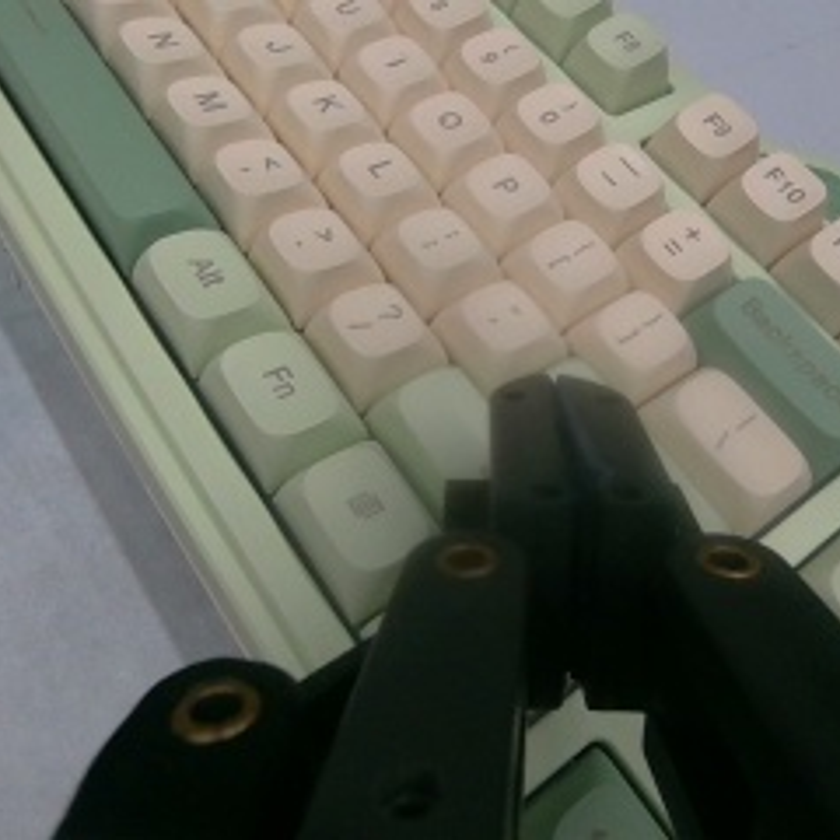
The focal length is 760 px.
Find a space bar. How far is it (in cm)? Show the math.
Pixel: (134, 197)
Endpoints: (40, 141), (120, 90)
Span in pixels = sqrt((120 - 40)^2 + (141 - 90)^2) = 95 px
Actual span ≈ 1.7 cm
Distance = focal length * actual span / span in pixels = 760 * 1.7 / 95 = 13.6 cm
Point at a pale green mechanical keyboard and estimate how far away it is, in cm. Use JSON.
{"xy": [355, 208], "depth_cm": 13.5}
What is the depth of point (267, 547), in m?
0.108
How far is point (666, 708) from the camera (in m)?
0.073
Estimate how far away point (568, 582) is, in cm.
7.8
